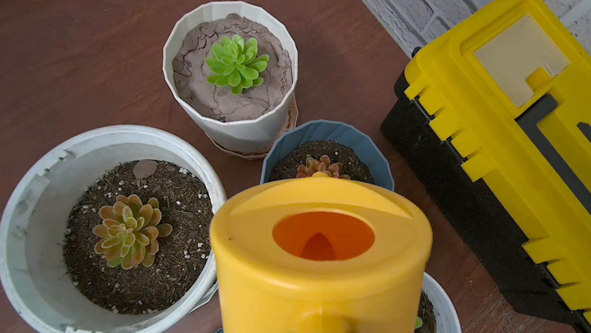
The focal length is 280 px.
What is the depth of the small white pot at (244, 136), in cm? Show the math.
Real span ≈ 14.5 cm
Edges: (197, 124), (270, 14)
Apparent span = sqrt((270 - 197)^2 + (124 - 14)^2) = 132 px
Depth = focal length * real span / apparent span = 280 * 14.5 / 132 = 30.8 cm
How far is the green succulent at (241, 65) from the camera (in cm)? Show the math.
Real span ≈ 6.0 cm
Edges: (207, 57), (262, 70)
Apparent span = sqrt((262 - 207)^2 + (70 - 57)^2) = 57 px
Depth = focal length * real span / apparent span = 280 * 6.0 / 57 = 29.5 cm
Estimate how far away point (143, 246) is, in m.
0.263
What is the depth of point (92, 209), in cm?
27.3
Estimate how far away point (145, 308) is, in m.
0.265
